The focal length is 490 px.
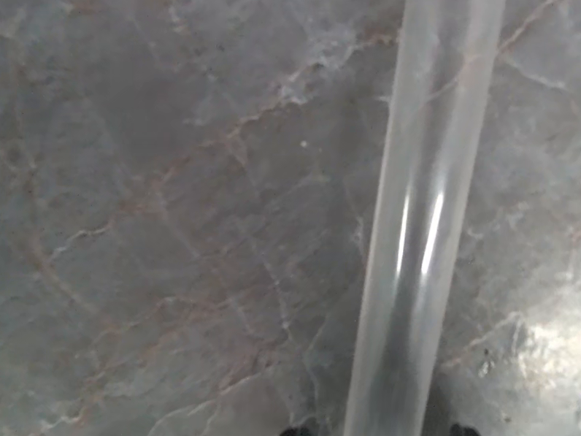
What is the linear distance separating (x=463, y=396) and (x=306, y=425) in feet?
0.108

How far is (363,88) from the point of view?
8.4 centimetres

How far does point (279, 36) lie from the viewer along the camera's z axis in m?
0.085

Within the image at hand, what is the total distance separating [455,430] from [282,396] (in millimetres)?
35

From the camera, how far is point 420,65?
0.081 meters

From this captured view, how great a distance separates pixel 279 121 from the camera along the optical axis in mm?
89

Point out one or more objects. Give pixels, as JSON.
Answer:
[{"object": "bare test tube", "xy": [424, 182]}]

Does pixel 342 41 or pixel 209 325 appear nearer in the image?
pixel 342 41

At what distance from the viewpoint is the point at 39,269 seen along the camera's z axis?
10.7 cm

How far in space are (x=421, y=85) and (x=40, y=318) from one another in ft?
0.285

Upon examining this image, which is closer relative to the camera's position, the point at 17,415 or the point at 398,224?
the point at 398,224

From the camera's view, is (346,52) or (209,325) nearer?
(346,52)

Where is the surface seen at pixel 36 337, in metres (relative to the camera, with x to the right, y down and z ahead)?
(-0.050, 0.022, 0.112)

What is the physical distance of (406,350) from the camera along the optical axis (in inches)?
3.69

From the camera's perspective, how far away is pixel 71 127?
97 millimetres

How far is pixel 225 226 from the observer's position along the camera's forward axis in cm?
9.7

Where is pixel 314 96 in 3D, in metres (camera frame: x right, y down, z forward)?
(0.005, -0.020, 0.086)

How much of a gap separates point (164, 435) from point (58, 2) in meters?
0.082
